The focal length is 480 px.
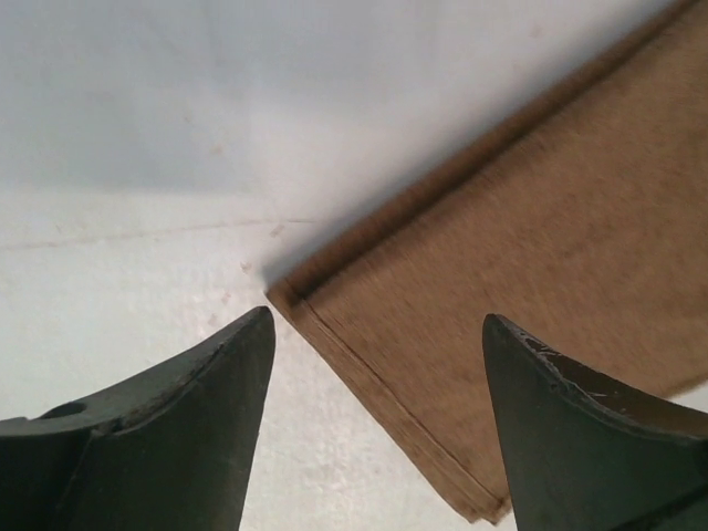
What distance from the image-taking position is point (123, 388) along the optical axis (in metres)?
0.090

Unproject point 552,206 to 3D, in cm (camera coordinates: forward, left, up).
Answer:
(22.1, -9.5, 2.8)

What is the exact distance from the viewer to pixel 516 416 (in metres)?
0.110

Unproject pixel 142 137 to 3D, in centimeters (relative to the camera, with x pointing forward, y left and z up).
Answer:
(16.0, 7.0, 4.2)

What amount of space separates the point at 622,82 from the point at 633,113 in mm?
17

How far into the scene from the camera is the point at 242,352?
12.0 cm

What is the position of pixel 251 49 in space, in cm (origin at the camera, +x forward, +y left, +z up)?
(15.8, 3.3, 7.1)

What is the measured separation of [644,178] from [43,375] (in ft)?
0.922

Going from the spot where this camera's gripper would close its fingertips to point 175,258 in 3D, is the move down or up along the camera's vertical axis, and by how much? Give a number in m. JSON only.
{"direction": "up", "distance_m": 0.021}

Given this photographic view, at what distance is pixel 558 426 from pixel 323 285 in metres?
0.131

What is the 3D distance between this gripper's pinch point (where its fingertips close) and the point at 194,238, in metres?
0.078

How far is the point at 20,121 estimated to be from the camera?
148 millimetres

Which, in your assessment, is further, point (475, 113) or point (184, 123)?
point (475, 113)

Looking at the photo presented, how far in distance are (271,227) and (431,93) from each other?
8.1cm

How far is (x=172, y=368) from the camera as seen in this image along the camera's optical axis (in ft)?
0.324

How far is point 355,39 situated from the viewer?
166 mm

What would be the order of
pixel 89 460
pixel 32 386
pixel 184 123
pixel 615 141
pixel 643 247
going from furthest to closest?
1. pixel 643 247
2. pixel 615 141
3. pixel 32 386
4. pixel 184 123
5. pixel 89 460

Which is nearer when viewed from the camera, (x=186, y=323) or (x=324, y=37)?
(x=324, y=37)

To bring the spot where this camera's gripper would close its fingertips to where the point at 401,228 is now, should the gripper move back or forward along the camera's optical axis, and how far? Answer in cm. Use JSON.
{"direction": "forward", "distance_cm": 5.3}

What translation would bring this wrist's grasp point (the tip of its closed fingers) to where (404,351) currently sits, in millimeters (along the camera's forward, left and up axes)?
(84, -18, -24)

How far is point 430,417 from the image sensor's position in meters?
0.257

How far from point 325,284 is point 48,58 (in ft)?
0.395

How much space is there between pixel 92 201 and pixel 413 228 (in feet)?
0.393

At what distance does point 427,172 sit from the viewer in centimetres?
19.7

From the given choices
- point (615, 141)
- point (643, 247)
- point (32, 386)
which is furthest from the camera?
point (643, 247)

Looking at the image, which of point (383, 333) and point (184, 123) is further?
point (383, 333)

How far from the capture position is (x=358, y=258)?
20.3cm
